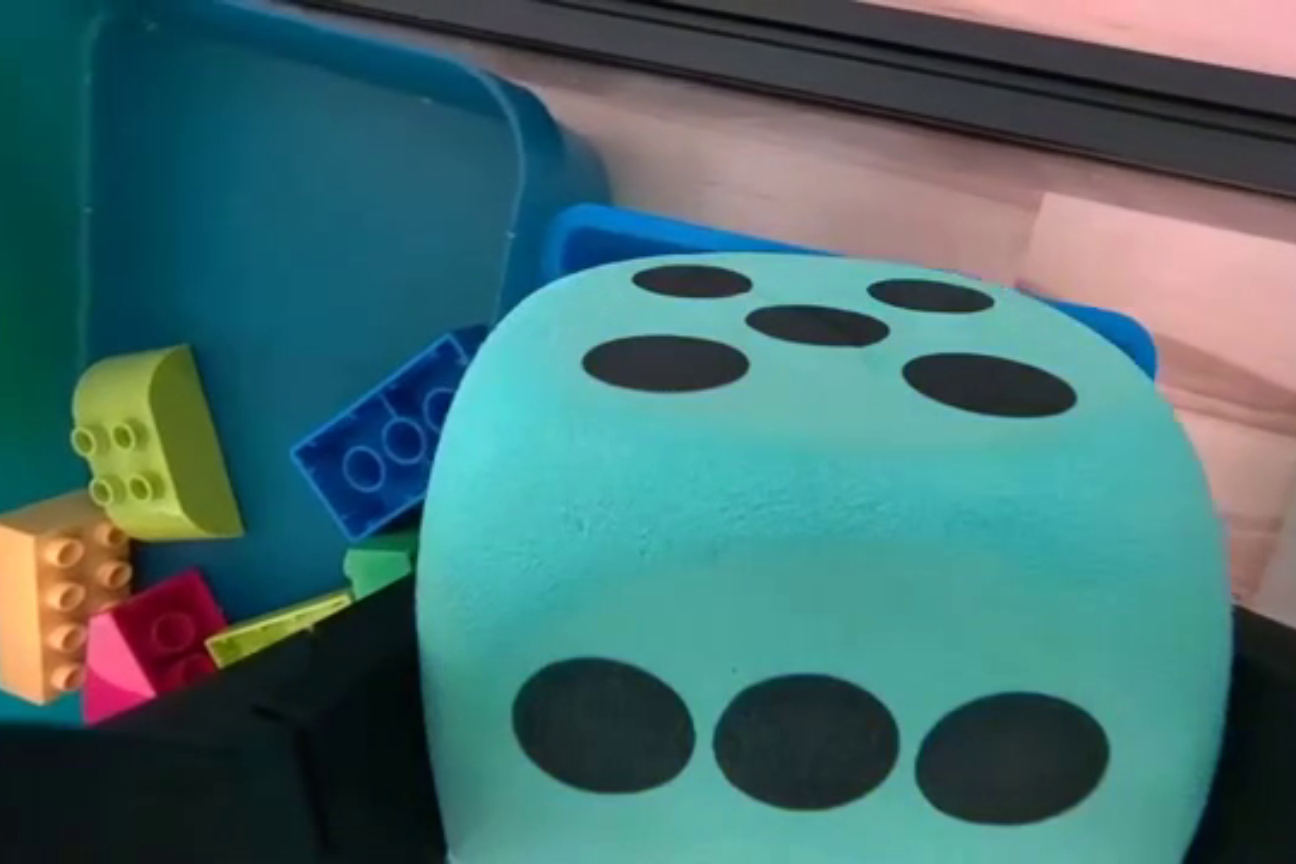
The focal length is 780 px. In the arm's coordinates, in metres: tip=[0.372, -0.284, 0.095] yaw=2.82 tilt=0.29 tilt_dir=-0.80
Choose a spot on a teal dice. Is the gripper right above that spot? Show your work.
Teal dice: at (822, 589)
Spot straight below the gripper: (789, 567)
Offset right in the image ≈ 0.010 m
Offset up in the image ≈ 0.017 m, after correcting for the viewing angle (in raw pixels, the point is below the landing spot)
Image right, in the arm's axes = (cos(yaw), sin(yaw)) = (cos(2.82), sin(2.82)) = (-0.949, 0.316)
Image up, in the arm's axes = (-sin(yaw), cos(yaw)) = (-0.316, -0.949)
Move = offset right × image right + offset up × image up = 0.010 × (-0.949, 0.316) + 0.017 × (-0.316, -0.949) = (-0.015, -0.013) m
Target = tip + move = (0.372, -0.284) + (-0.015, -0.013) = (0.357, -0.297) m
Length of the move = √((-0.015)² + (-0.013)²) = 0.01985 m
Lined up (within 0.02 m)? 0.01985 < 0.02, so yes
